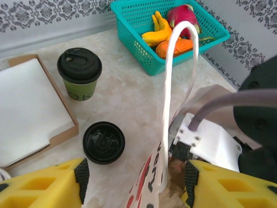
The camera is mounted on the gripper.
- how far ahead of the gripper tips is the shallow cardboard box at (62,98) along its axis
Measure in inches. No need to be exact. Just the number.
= 11
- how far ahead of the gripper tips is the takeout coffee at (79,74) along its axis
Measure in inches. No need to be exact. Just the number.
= 10
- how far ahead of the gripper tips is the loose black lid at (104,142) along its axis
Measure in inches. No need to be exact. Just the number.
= 9
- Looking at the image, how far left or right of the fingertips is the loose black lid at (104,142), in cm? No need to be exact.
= left: 7
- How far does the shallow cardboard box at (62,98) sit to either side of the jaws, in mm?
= left: 166
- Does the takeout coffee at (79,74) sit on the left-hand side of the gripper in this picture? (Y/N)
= Y.
